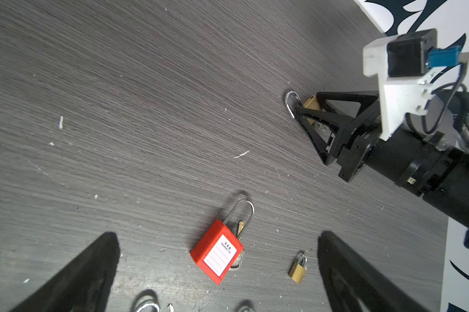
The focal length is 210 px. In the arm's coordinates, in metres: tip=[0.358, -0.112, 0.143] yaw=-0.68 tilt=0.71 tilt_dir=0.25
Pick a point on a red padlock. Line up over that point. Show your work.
Red padlock: pixel (219, 248)
Where the gripper would land: (154, 191)
Error right in the picture: about 0.065 m
Error up in the picture: about -0.058 m
Picture right, in the arm's axes = (cos(yaw), sin(yaw)) = (cos(-0.68), sin(-0.68)) = (0.778, -0.629)
Picture up, in the arm's axes = (-sin(yaw), cos(yaw)) = (0.629, 0.778)
Move = error right * picture right + error up * picture up = 0.065 * (0.778, -0.629) + (-0.058) * (0.629, 0.778) = (0.014, -0.086) m
Goal = tip + move = (0.358, -0.112) + (0.014, -0.086) = (0.372, -0.198) m
Distance to move = sqrt(0.014^2 + (-0.086)^2) = 0.087 m
Lined up to begin with (within 0.02 m)? 0.087 >= 0.02, so no
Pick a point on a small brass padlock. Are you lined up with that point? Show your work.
Small brass padlock: pixel (297, 272)
Where the gripper would land: (154, 191)
Error right in the picture: about 0.192 m
Error up in the picture: about -0.120 m
Picture right, in the arm's axes = (cos(yaw), sin(yaw)) = (cos(-0.68), sin(-0.68)) = (0.778, -0.629)
Picture up, in the arm's axes = (-sin(yaw), cos(yaw)) = (0.629, 0.778)
Move = error right * picture right + error up * picture up = 0.192 * (0.778, -0.629) + (-0.120) * (0.629, 0.778) = (0.074, -0.214) m
Goal = tip + move = (0.358, -0.112) + (0.074, -0.214) = (0.432, -0.326) m
Distance to move = sqrt(0.074^2 + (-0.214)^2) = 0.226 m
Lined up (within 0.02 m)? 0.226 >= 0.02, so no
